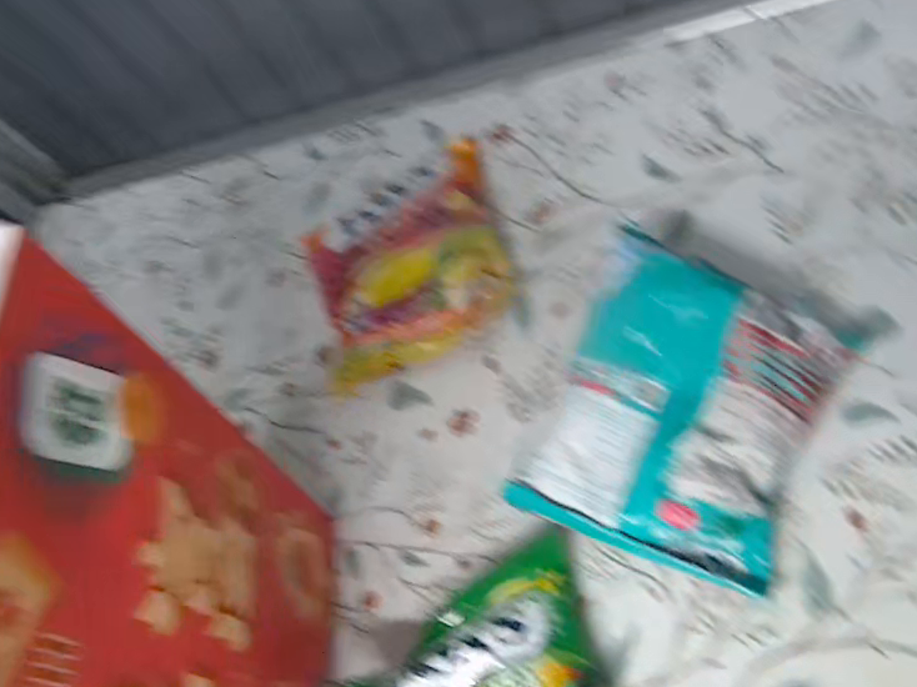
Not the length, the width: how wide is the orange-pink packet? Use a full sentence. A grasp on the orange-pink packet requires a jaw opening of about 119 millimeters.
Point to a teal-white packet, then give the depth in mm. (688, 402), 396 millimeters
